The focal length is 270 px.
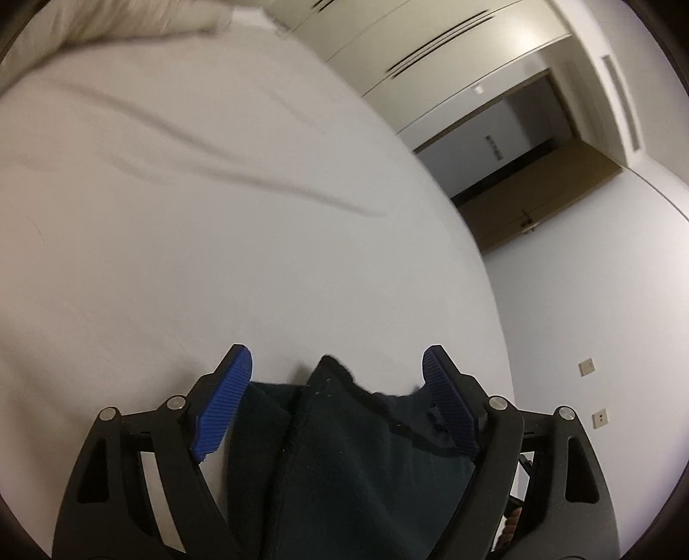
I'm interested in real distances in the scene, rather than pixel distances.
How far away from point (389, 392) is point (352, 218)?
234 mm

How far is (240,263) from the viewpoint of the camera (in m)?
0.20

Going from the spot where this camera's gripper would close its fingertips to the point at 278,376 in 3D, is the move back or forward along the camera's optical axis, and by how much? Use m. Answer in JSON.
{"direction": "forward", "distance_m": 0.049}

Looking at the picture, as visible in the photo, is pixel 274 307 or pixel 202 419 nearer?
pixel 202 419

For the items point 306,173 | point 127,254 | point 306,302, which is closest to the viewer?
point 127,254

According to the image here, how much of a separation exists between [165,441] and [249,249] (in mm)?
175

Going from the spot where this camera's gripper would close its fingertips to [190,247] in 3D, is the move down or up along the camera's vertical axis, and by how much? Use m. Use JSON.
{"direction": "up", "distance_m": 0.058}

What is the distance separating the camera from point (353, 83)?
1.66 m

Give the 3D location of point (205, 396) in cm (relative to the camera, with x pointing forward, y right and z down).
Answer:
(7.4, -4.3, 3.8)

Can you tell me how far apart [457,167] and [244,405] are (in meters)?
3.69

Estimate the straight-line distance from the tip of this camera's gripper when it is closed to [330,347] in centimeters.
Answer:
10.2

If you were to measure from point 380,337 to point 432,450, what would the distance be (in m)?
0.16

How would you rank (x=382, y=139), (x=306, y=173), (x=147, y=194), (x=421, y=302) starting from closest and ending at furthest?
(x=147, y=194) → (x=306, y=173) → (x=421, y=302) → (x=382, y=139)

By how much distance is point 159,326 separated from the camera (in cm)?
13.2

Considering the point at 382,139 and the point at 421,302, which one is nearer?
the point at 421,302

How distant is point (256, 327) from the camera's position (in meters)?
0.18

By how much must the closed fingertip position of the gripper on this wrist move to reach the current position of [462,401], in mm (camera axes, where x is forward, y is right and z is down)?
(-58, 41, 4)

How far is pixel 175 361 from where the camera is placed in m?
0.13

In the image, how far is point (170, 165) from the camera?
0.18 m

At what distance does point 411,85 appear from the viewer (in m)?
1.58

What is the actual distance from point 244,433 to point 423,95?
2262mm

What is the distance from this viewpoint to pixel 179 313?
0.478 feet

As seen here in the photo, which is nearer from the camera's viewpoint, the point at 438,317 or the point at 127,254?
the point at 127,254

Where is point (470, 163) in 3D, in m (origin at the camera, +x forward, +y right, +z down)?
(2.970, 1.787, -1.544)

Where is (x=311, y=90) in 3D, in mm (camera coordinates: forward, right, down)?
(537, -60, -469)

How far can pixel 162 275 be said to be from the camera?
0.479 feet

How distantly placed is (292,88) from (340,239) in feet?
1.30
